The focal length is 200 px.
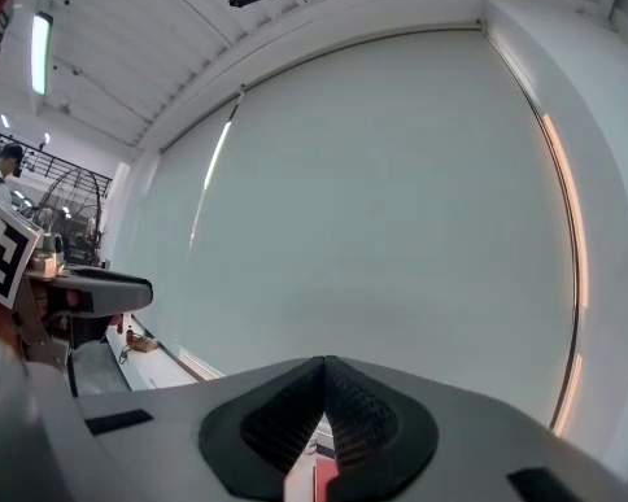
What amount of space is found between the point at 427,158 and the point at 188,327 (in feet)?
4.686

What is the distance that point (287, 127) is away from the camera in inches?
37.16

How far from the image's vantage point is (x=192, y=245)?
113.5 cm

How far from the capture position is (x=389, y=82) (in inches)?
28.15

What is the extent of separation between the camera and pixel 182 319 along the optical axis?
105.3 cm

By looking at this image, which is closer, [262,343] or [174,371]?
[262,343]

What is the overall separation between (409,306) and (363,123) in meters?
0.731

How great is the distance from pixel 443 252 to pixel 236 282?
82.7 centimetres

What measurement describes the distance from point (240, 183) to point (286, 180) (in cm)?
32.6

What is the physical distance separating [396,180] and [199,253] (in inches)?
43.24

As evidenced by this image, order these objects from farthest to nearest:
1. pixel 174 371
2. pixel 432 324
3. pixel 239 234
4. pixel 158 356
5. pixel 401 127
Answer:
1. pixel 158 356
2. pixel 174 371
3. pixel 239 234
4. pixel 401 127
5. pixel 432 324

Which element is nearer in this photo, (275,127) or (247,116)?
(275,127)

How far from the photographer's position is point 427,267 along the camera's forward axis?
51.7cm

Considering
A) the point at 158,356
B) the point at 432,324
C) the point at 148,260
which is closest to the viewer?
the point at 432,324

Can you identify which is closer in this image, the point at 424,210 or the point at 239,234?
the point at 424,210

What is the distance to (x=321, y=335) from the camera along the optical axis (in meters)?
0.622

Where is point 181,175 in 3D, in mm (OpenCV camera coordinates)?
(-1202, -686, 1531)

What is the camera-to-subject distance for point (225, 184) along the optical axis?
3.584 feet

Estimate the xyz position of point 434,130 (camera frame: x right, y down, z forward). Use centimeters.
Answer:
(43.4, -44.8, 58.3)

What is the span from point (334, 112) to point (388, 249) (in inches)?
27.97

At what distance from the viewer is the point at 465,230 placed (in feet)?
1.590

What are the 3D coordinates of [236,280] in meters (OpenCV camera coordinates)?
(-0.357, 0.136, 0.864)

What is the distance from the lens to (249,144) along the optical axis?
1.070 metres
